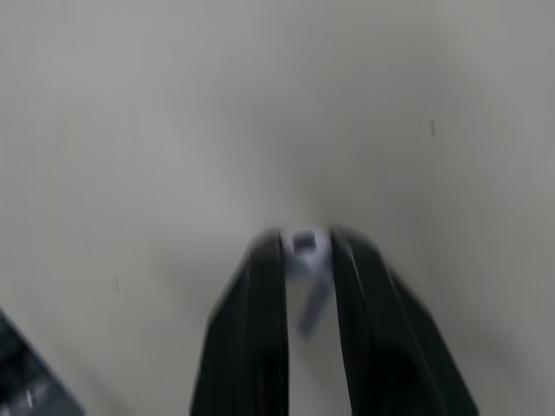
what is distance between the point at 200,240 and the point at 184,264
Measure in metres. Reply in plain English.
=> The distance separating the point at 200,240 and the point at 184,264 is roughly 0.009m.
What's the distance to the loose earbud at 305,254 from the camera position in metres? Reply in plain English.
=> The loose earbud at 305,254 has a depth from the camera of 0.092m.
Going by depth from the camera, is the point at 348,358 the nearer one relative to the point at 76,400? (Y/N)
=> Y
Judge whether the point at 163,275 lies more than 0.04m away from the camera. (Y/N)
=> Y
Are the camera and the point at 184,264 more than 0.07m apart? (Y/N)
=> Y
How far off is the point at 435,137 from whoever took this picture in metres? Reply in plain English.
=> The camera sees the point at 435,137 at a depth of 0.100m.
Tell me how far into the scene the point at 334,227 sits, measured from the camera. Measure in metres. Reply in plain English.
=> The distance between the camera and the point at 334,227 comes out to 0.104m.
